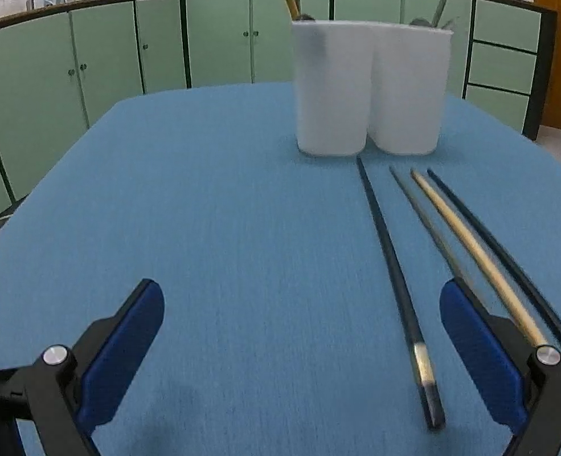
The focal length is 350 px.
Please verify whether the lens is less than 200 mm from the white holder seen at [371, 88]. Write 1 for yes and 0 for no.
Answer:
0
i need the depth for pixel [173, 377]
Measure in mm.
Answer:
145 mm
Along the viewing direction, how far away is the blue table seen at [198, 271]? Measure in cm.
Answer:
20.3 cm
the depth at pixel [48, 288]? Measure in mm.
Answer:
187 mm
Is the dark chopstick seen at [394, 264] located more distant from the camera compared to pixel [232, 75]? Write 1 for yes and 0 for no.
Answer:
0
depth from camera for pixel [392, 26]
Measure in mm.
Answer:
249 mm
